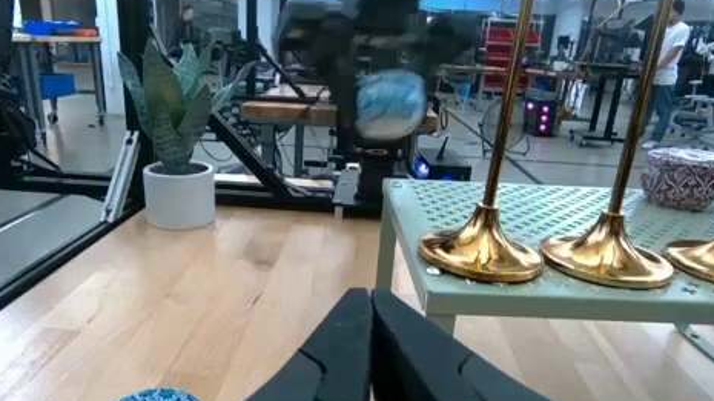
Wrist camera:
I'd like the distance from the camera to the point at x=186, y=157. Use centimetres.
In camera coordinates, the point at x=186, y=157 has a depth of 66 cm.
In this picture, how far from the camera is the point at x=120, y=208 (centimetres)?
From the viewpoint of this photo, the point at x=120, y=208 is 69 cm away.
Roughly how far is the point at x=341, y=99 from the point at x=186, y=157 in the actual scene (centimetres)?
The point at x=341, y=99 and the point at x=186, y=157 are 30 cm apart.
the depth at the point at x=598, y=49 (centimetres)?
In camera coordinates, the point at x=598, y=49 has a depth of 463 cm.
Depth reading at the point at x=341, y=99 (centimetres)?
From where the picture was taken, the point at x=341, y=99 is about 46 cm away.
The point at x=208, y=195 is it farther from camera than the point at x=358, y=392?
yes
